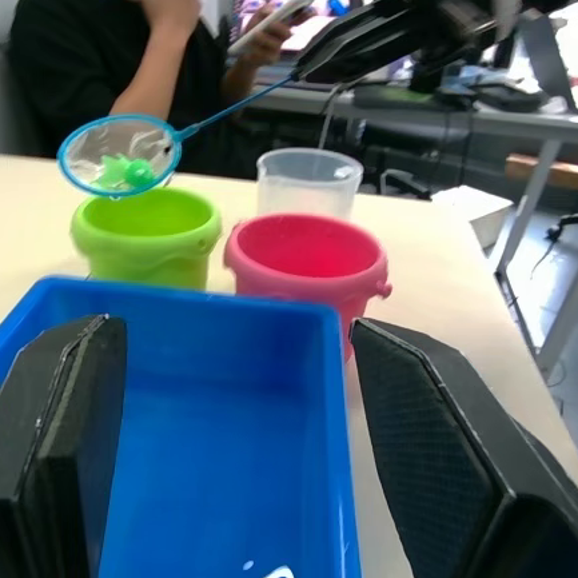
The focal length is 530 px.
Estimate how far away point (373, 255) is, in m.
0.34
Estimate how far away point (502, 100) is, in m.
1.02
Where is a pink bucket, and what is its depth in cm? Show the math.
Pixel: (347, 255)
Edge pixels: (238, 225), (367, 300)
Span in pixels = sqrt((367 - 238)^2 + (300 - 225)^2) = 149 px
Physical span ≈ 9.9 cm
Distance = focal length * physical span / span in pixels = 530 * 9.9 / 149 = 35.2 cm
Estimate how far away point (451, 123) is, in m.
1.05
